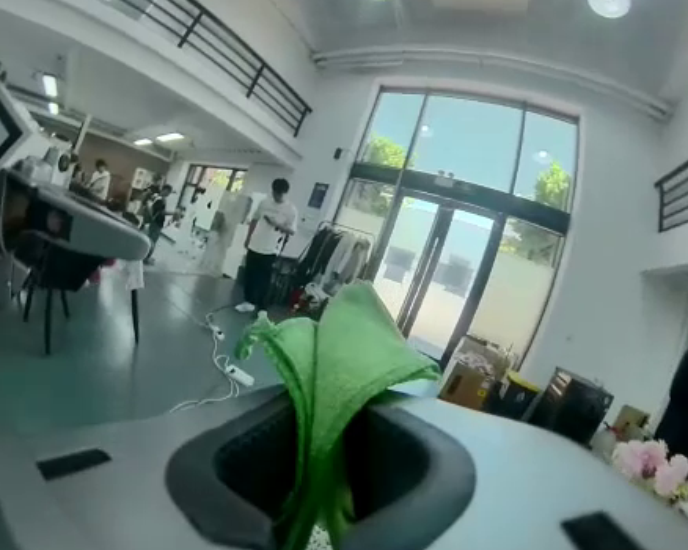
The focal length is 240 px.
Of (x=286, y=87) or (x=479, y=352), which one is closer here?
(x=479, y=352)

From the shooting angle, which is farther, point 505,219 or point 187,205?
point 187,205

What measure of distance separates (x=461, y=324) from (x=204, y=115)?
4.48 m

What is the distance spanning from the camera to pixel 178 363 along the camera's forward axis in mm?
1379

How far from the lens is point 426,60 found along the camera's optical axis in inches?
118.80

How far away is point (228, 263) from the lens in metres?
4.01

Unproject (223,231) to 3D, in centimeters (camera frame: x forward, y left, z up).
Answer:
(412.7, 228.3, 82.2)

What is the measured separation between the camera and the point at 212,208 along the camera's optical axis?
5322 millimetres

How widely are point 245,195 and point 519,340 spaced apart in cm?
489.1

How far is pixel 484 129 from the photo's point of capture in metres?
3.03

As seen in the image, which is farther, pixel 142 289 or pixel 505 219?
pixel 505 219

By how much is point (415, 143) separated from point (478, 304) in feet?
8.55

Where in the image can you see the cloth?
[335,357]

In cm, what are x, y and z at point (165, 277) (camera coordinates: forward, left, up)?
(269.7, 239.8, -4.6)

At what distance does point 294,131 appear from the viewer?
3847mm

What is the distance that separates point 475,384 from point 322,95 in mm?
5143

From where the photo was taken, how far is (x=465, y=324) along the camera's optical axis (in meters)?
3.03

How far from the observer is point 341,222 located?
3.89 metres
